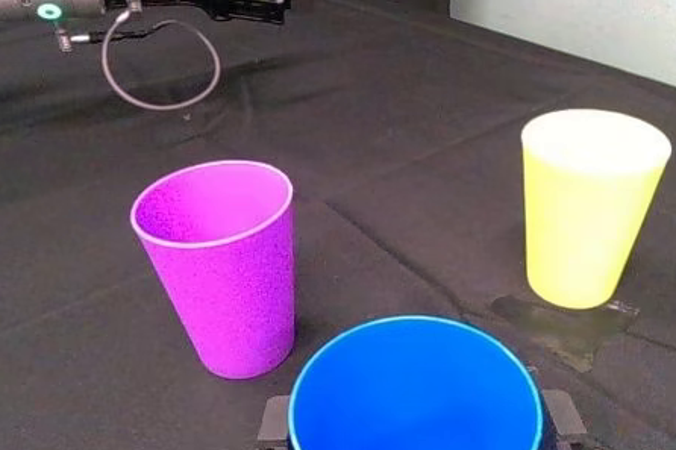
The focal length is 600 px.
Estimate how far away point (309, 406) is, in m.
0.17
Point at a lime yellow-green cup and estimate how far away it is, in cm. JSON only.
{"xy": [594, 162], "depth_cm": 25.0}
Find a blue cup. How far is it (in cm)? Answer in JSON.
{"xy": [416, 415], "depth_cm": 18.6}
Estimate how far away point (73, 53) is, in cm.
65.8
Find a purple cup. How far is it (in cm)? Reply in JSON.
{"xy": [214, 223], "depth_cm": 27.3}
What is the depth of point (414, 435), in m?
0.19
